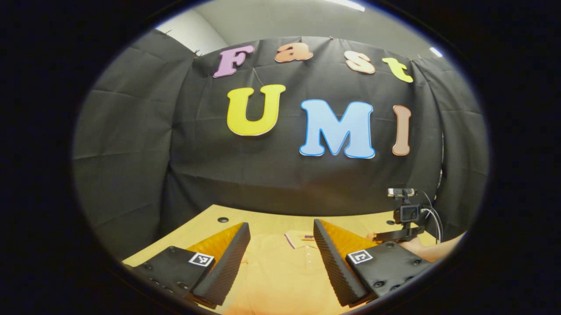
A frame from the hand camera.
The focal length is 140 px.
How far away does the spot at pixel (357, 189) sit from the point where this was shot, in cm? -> 67.4
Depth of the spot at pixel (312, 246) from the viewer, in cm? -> 44.7
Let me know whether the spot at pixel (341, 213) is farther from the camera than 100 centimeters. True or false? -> False
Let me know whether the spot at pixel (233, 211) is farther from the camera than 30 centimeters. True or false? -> True
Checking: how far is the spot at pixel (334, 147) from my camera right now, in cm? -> 67.0
